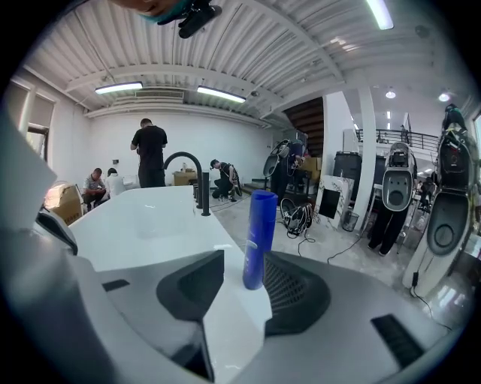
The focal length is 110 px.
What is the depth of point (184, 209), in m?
1.159
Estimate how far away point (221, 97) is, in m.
2.755
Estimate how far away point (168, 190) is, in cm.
108.8
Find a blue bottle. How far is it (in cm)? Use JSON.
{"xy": [258, 238], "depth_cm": 15.1}
